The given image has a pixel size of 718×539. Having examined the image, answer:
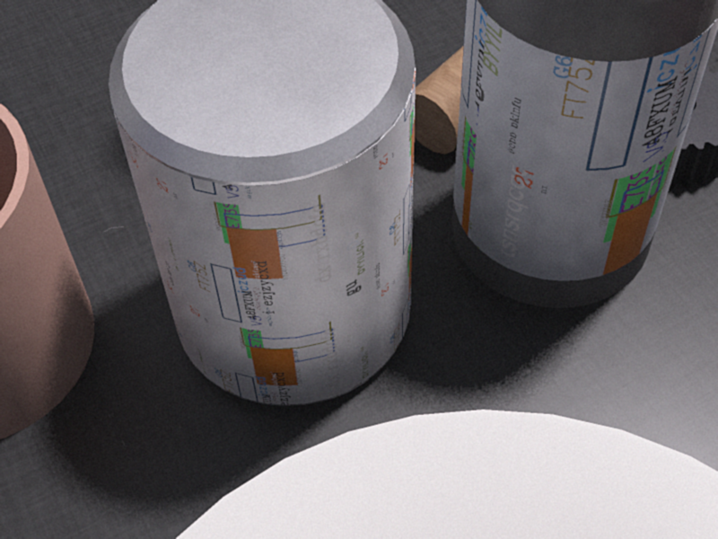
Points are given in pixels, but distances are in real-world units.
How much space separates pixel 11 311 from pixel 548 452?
15.0 centimetres

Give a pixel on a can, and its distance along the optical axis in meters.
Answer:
(275, 185), 0.250 meters

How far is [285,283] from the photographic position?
0.28m

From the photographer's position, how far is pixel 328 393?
0.33m

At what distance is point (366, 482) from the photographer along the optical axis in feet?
0.99

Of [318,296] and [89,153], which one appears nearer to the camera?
[318,296]

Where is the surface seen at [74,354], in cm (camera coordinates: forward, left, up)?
(33.7, 8.6, -2.6)

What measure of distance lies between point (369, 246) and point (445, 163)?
0.12m

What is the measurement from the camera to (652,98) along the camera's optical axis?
28.2 centimetres

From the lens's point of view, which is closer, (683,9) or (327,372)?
(683,9)

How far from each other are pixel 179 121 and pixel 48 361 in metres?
0.10

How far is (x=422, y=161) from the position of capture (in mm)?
392

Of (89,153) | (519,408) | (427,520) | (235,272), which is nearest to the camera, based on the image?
(235,272)

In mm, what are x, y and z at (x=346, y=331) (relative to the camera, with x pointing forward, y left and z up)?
(307, 3, -17)

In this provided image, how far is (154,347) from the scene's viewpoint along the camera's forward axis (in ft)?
1.15

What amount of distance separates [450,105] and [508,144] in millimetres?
74

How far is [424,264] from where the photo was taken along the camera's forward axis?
0.37 m

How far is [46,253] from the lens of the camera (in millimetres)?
305
